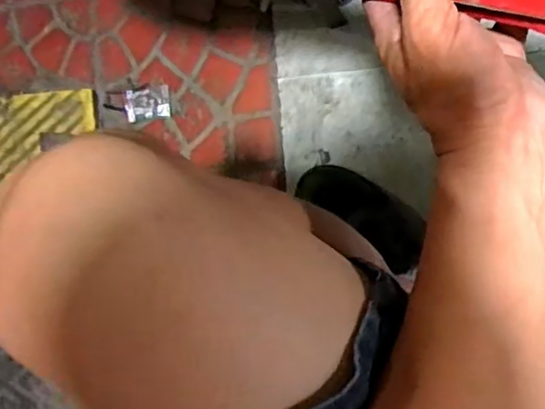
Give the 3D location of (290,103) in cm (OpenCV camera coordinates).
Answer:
(2.8, -12.1, 72.5)

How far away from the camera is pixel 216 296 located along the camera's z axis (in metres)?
0.251

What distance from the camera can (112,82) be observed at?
0.847 metres

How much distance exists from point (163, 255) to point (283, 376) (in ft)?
0.249

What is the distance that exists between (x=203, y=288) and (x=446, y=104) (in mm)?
141

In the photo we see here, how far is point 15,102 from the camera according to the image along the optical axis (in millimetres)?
847

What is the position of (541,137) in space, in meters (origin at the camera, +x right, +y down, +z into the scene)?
(0.141, -0.035, 0.285)

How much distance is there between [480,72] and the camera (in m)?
0.264

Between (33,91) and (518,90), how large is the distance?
2.359ft

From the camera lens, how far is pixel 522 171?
276 millimetres

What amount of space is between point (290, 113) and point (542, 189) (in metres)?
0.469

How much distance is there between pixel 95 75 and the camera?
2.807 ft

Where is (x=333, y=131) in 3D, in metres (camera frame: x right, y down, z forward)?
(0.078, -0.087, 0.706)

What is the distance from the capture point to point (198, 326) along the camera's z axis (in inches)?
9.84

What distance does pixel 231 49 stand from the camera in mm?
763

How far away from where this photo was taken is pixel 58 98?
0.830m

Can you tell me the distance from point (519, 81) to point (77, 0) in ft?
2.270
